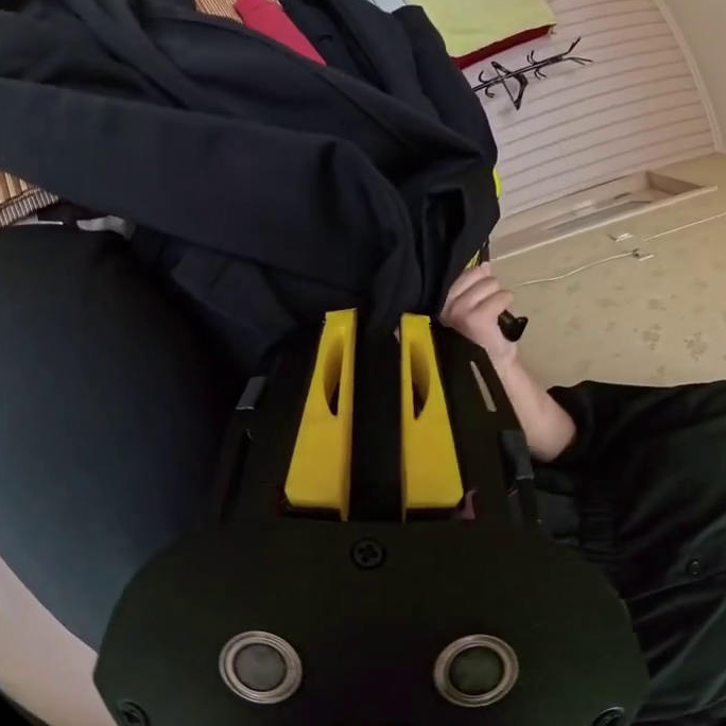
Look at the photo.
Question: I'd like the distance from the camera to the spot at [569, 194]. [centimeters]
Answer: About 207.9 centimeters.

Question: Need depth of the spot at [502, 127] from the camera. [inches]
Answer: About 76.6 inches.

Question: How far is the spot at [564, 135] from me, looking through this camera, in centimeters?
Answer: About 176.3 centimeters.

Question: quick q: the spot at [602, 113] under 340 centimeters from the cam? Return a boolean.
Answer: True

